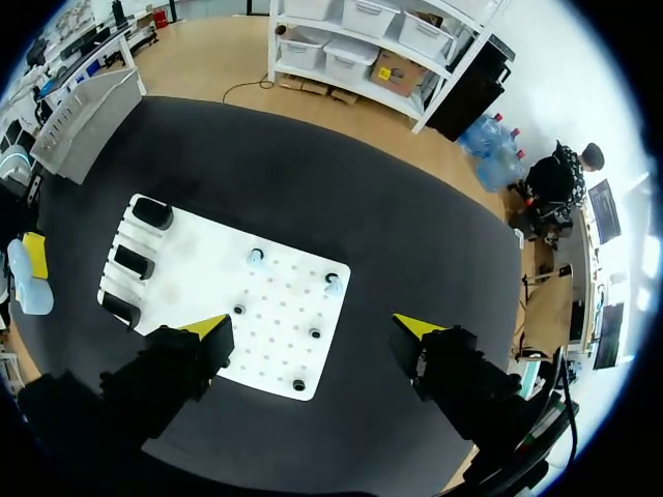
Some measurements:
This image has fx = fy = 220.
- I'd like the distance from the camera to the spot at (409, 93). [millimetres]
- approx. 1200 mm
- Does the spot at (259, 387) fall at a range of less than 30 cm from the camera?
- yes
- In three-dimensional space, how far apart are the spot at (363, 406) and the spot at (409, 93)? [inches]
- approx. 67.2 in
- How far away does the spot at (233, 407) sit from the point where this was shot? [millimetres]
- approx. 179 mm
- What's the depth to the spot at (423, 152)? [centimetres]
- approx. 133.1 cm
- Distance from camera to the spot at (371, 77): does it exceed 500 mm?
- yes
